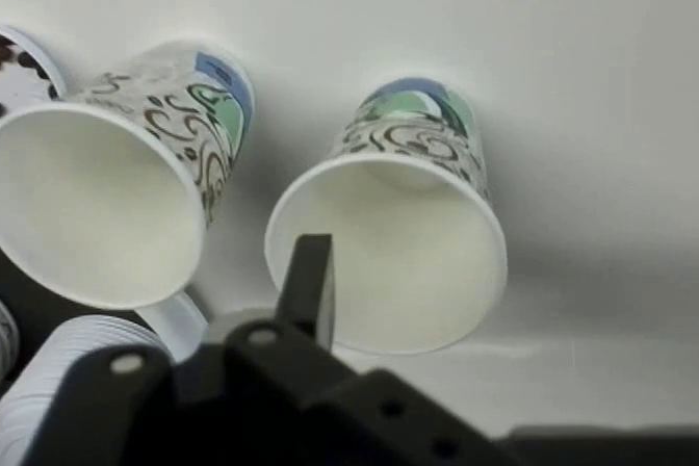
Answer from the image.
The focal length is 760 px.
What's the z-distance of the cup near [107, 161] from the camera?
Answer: about 33.6 cm
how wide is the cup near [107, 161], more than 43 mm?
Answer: yes
